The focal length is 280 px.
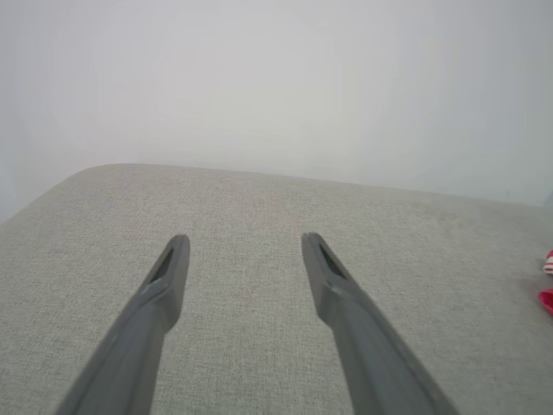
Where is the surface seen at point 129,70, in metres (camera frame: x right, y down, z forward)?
(-0.298, -0.279, 0.540)

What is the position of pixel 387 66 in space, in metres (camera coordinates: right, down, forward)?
(0.214, -0.275, 0.566)

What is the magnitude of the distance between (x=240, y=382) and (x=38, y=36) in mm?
705

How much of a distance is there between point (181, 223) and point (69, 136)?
491mm

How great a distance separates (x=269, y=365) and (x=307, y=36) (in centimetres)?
54.3

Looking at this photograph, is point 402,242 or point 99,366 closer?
point 99,366

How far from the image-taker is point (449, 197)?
489 millimetres

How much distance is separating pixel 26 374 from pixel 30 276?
106 millimetres

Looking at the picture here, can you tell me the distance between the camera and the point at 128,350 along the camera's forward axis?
5.9 cm

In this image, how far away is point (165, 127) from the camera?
1.979 ft

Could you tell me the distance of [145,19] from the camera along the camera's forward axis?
496mm

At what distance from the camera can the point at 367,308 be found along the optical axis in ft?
0.24

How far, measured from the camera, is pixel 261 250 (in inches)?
11.80

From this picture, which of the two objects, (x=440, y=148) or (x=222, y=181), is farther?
(x=440, y=148)

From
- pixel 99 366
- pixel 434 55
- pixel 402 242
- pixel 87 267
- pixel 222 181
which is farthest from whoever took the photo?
pixel 434 55

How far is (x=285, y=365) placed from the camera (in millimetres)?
208

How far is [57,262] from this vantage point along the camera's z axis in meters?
0.26

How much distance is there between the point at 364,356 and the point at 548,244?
45.6 cm

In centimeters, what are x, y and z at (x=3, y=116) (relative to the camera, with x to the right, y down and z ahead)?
(-62.3, -20.7, 56.8)

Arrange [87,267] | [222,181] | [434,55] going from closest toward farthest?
[87,267], [222,181], [434,55]

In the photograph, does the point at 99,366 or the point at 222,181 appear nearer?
the point at 99,366

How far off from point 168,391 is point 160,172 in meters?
0.36

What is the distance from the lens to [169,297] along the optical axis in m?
0.08
